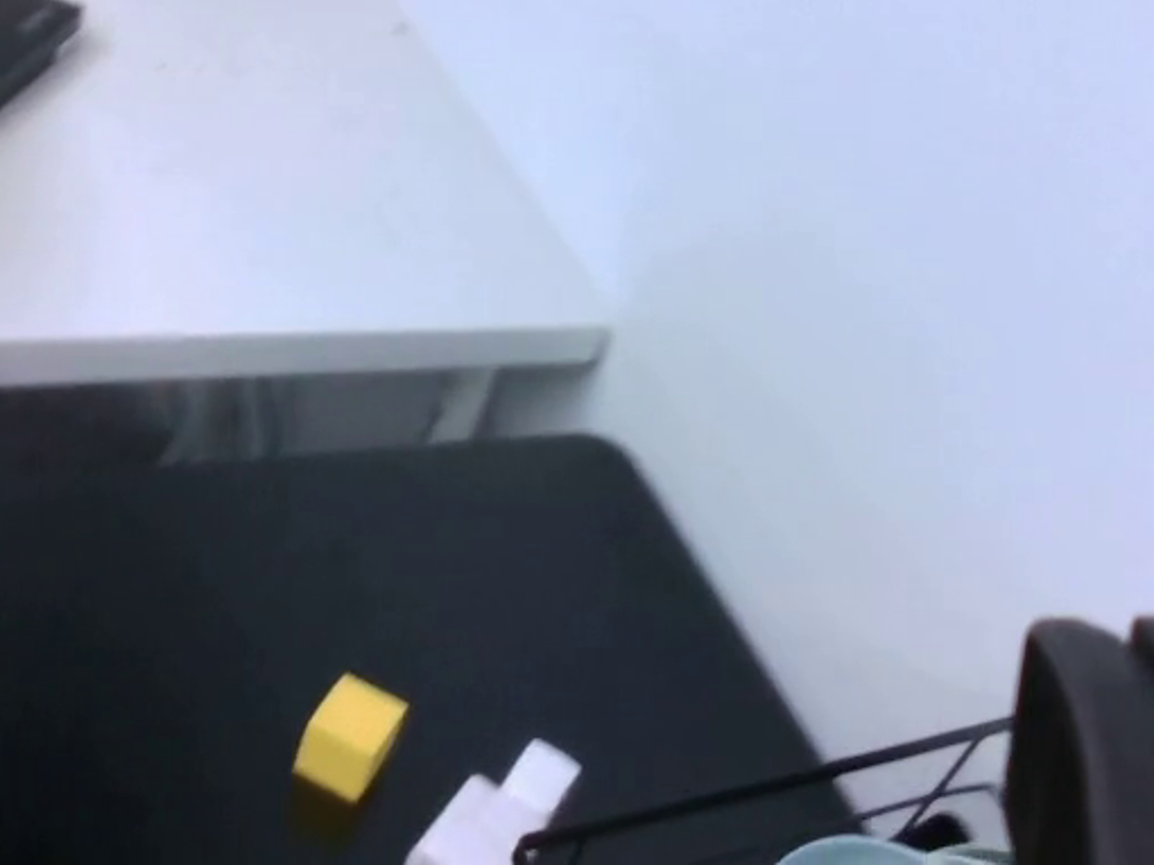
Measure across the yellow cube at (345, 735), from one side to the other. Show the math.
Real size ≈ 3.7 cm
Edge pixels: (313, 718), (383, 755)
Apparent size = √((383 - 313)² + (755 - 718)²) = 79 px
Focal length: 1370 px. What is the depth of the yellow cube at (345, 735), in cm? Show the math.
Depth = focal length · real size / apparent size = 1370 · 3.7 / 79 = 64.2 cm
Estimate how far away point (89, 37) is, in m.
1.10
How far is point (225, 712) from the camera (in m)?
0.67
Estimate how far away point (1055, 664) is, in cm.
10.7
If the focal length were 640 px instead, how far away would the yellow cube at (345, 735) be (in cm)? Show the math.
Depth = focal length · real size / apparent size = 640 · 3.7 / 79 = 30.0 cm
